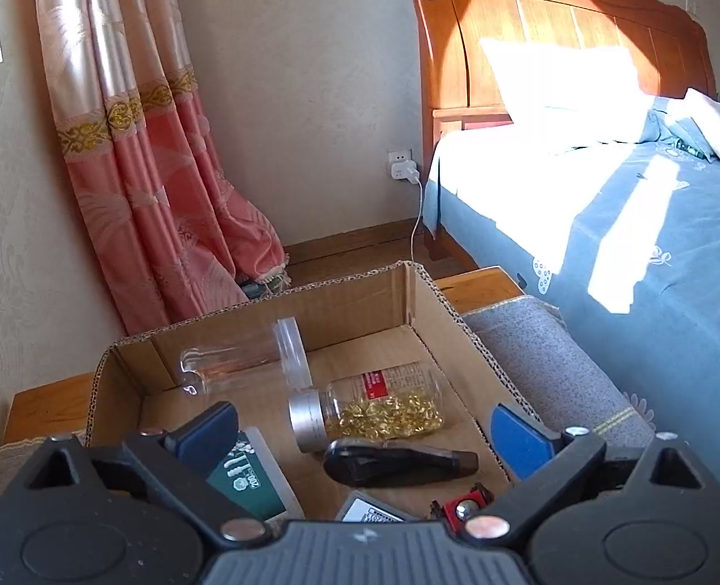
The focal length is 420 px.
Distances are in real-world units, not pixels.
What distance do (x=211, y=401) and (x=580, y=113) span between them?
52.39 inches

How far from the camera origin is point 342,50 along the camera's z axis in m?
1.124

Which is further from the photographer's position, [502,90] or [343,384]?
[502,90]

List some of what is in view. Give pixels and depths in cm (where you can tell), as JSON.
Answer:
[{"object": "cardboard box", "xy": [442, 302], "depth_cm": 27.9}, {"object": "clear empty jar", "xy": [244, 361]}, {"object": "pink curtain", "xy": [147, 157], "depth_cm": 65.6}, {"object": "correction tape dispenser", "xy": [398, 464], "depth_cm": 21.7}]

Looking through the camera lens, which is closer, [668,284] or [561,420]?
[561,420]

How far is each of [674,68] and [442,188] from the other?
1.359 meters

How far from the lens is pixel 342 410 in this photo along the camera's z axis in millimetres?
238

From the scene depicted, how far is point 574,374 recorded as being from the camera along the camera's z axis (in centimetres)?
30.5

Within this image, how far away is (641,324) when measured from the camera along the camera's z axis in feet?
1.918

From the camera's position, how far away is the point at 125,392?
27.6cm

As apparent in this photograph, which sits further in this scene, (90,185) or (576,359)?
(90,185)

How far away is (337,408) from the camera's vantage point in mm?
238

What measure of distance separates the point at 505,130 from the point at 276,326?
1.108 m

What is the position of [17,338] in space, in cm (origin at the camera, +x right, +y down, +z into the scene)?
(-42.0, 5.1, 37.9)

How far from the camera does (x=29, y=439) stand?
27.9 centimetres

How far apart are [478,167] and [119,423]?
1.011m

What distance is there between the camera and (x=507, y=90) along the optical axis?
110.8 centimetres

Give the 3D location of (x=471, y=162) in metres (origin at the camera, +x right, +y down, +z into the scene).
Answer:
(0.298, -0.351, 1.058)
